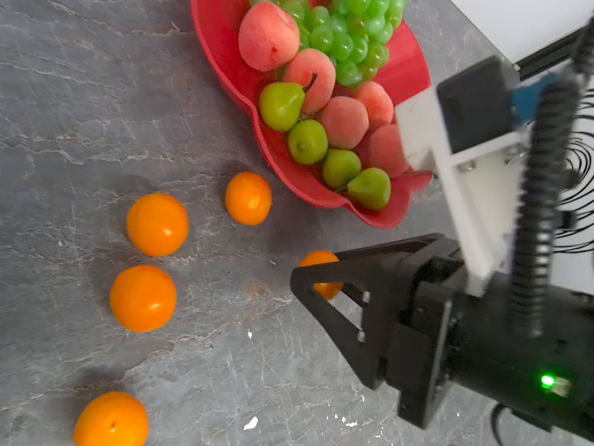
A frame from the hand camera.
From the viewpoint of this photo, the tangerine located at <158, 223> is 7.4 inches away.
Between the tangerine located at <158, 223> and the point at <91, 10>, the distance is 5.2 inches.
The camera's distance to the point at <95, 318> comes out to 7.1 inches.
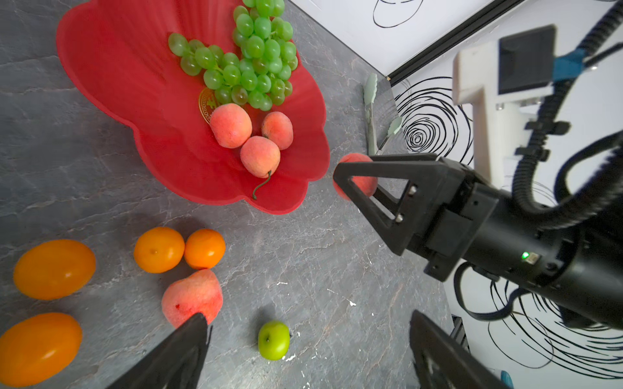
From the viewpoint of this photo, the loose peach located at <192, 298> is 6.2 inches away.
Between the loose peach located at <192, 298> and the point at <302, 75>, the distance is 11.1 inches.
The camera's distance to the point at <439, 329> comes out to 3.1 inches.
